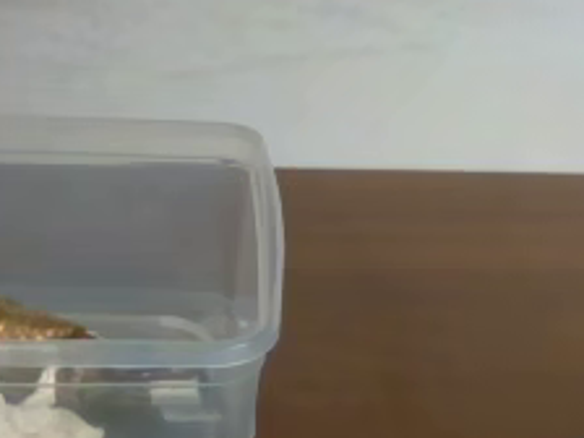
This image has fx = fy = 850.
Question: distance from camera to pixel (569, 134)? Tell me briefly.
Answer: 64.6 cm from the camera.

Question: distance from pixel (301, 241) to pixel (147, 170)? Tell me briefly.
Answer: It's about 16.1 cm.

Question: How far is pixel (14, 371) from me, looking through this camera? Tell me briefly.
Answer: Depth: 24.0 cm.

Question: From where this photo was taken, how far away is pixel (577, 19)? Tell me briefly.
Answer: Estimated at 60.8 cm.

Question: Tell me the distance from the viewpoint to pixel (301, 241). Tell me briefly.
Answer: It's roughly 53.5 cm from the lens.

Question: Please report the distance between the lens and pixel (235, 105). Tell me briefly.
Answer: About 61.1 cm from the camera.

